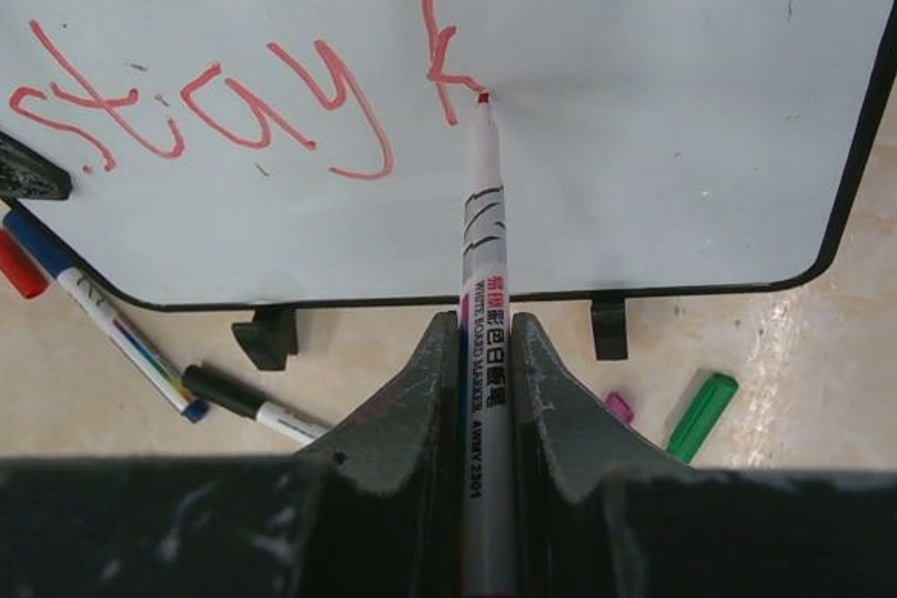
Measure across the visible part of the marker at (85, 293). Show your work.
Physical size ≈ 14.1 cm
Edges: (9, 213), (202, 417)
Size in the image = √((202 − 9)² + (417 − 213)²) = 281 px
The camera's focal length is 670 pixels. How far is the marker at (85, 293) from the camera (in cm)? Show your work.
Depth = focal length × physical size / size in the image = 670 × 14.1 / 281 = 33.6 cm
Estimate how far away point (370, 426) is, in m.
0.08
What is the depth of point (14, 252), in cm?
33.3
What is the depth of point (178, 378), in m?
0.32
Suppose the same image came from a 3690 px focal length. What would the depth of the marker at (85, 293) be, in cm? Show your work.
Depth = focal length × physical size / size in the image = 3690 × 14.1 / 281 = 185.2 cm
